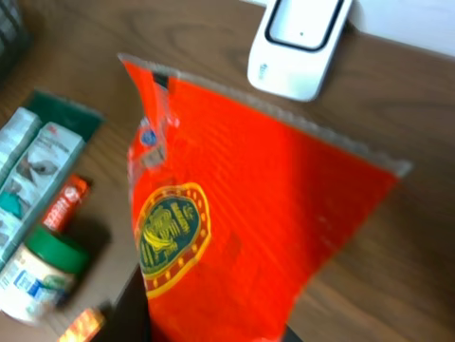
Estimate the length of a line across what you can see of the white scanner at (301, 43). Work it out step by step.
True span ~ 8.9 cm
Endpoints: (259, 28), (332, 54)
Span in pixels = sqrt((332 - 259)**2 + (54 - 28)**2) = 77 px
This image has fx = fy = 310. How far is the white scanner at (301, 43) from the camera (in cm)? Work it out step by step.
Distance from the camera = focal length * true span / span in pixels = 310 * 8.9 / 77 = 35.8 cm
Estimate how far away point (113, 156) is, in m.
0.413
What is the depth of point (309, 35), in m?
0.346
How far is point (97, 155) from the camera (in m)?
0.417
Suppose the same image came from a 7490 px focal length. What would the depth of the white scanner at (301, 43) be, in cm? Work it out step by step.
Distance from the camera = focal length * true span / span in pixels = 7490 * 8.9 / 77 = 865.7 cm
